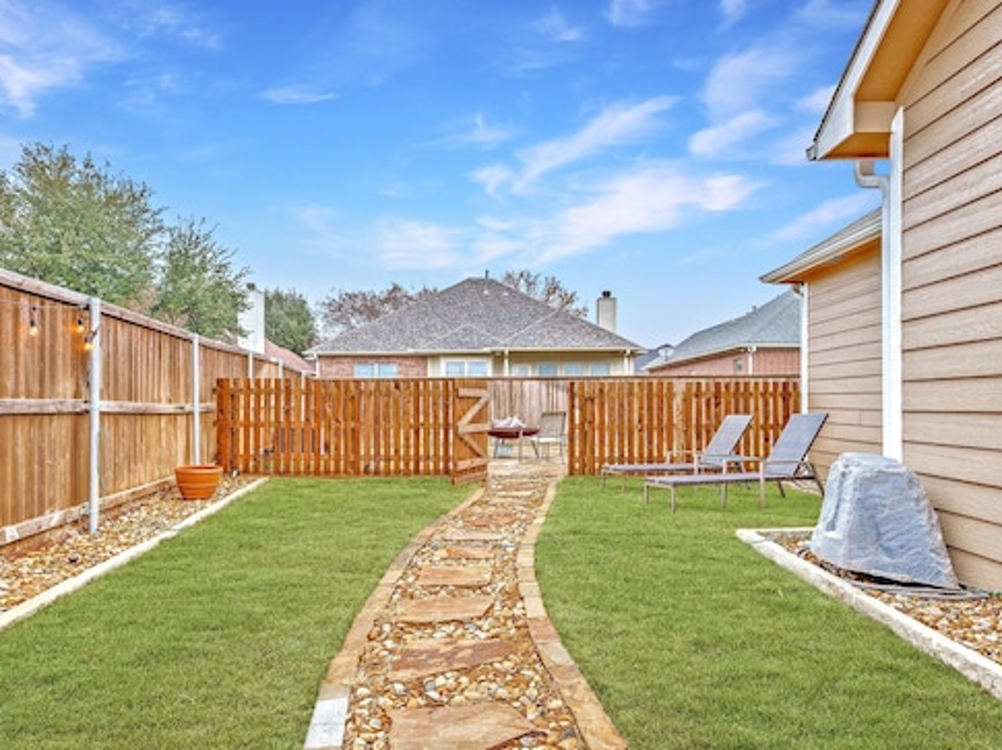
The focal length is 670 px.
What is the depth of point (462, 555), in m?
4.844
